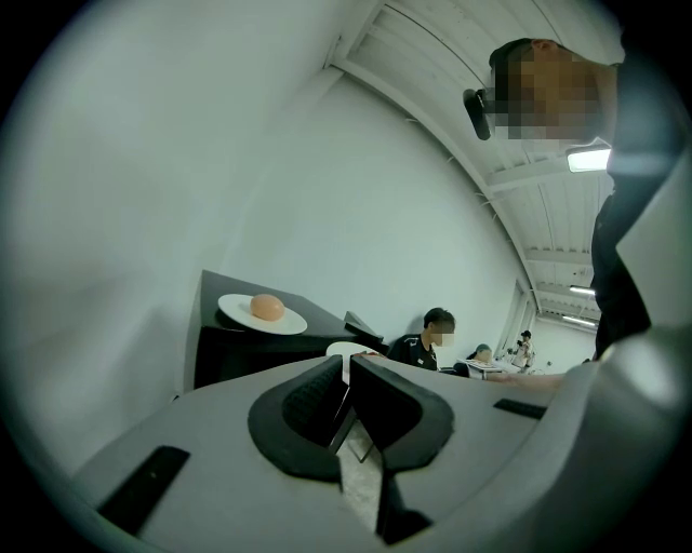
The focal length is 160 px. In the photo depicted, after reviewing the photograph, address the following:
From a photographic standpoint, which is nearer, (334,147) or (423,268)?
(334,147)

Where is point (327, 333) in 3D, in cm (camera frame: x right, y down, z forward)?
(-4.1, 12.0, 32.1)

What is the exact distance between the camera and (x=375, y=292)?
1.085 meters

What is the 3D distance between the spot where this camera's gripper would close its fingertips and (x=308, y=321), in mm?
264

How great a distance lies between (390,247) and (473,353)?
1918 millimetres

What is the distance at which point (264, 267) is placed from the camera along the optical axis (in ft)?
2.693

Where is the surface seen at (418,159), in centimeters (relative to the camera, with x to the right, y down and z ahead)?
(61.1, -98.4, 115.3)

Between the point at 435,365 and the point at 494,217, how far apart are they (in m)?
2.010

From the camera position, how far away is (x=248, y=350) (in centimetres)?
18.6

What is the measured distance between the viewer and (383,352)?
39.5cm

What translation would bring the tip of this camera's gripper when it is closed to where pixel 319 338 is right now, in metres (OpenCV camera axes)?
(-0.059, 0.065, 0.177)

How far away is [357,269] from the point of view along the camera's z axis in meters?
1.023

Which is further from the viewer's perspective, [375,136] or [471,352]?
[471,352]

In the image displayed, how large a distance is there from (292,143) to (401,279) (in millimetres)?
1160

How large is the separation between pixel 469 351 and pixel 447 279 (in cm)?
116.6

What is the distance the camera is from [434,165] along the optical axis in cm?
122.2

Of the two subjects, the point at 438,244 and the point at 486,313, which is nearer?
the point at 438,244

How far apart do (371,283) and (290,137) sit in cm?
106.2

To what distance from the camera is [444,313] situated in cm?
112.4

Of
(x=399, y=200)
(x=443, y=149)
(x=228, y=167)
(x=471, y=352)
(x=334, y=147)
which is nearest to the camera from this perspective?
(x=228, y=167)

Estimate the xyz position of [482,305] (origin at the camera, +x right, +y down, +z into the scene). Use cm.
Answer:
(167.3, 37.8, 165.8)

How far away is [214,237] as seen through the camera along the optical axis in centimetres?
68.7

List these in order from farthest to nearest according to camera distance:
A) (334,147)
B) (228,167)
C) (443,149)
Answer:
(443,149), (334,147), (228,167)

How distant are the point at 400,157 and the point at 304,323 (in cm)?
138.3

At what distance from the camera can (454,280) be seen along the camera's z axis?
1402 mm

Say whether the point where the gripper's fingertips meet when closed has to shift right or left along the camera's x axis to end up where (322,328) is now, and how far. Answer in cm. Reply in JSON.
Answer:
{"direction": "left", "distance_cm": 6.0}

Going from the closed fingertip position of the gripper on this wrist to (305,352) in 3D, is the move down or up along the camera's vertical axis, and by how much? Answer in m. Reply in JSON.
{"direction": "down", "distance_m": 0.084}
